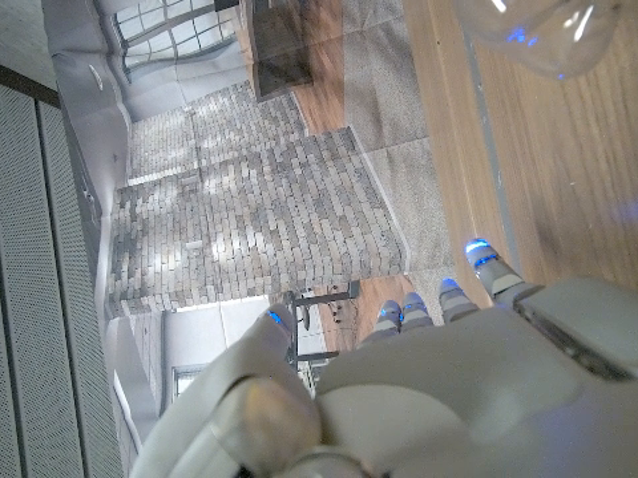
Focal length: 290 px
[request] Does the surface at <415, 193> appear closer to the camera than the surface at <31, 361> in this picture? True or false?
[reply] True
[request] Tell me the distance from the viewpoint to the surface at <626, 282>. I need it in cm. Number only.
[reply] 11.6
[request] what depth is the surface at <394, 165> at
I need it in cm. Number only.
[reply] 55.2
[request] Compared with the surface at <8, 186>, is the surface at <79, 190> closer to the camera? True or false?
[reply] True
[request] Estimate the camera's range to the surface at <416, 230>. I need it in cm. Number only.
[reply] 54.0
